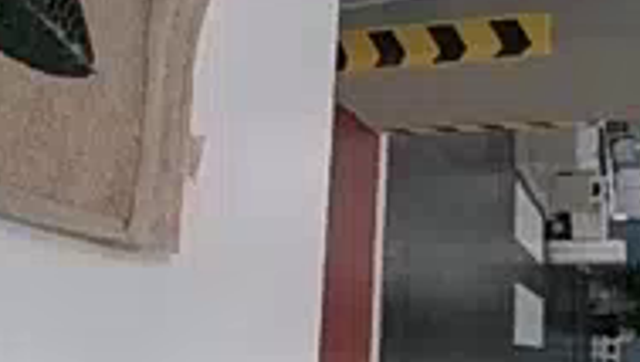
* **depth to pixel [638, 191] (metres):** 12.12
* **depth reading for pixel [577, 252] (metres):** 8.73
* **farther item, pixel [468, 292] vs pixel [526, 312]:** pixel [526, 312]
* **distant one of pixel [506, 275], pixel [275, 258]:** pixel [506, 275]
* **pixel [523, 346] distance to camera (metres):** 6.72
